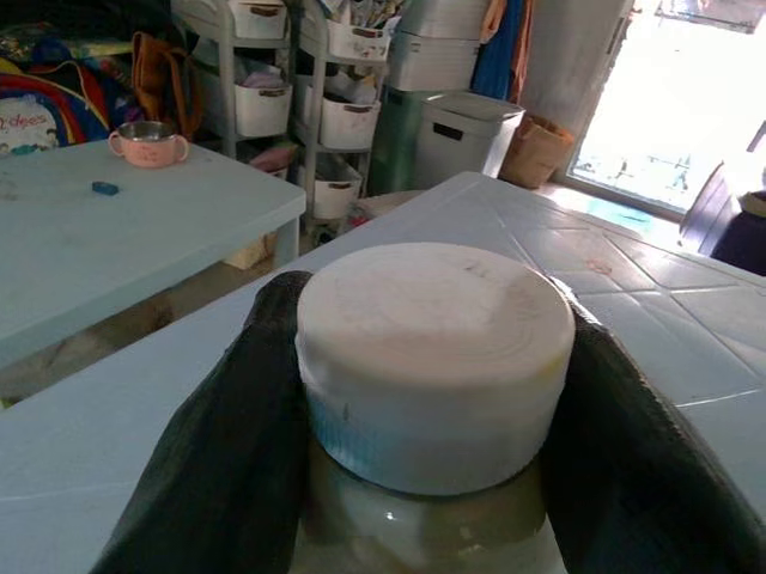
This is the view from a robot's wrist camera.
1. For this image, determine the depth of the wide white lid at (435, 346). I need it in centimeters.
It's about 5.9 centimeters away.
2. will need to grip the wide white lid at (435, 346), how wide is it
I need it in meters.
Around 0.033 meters across.
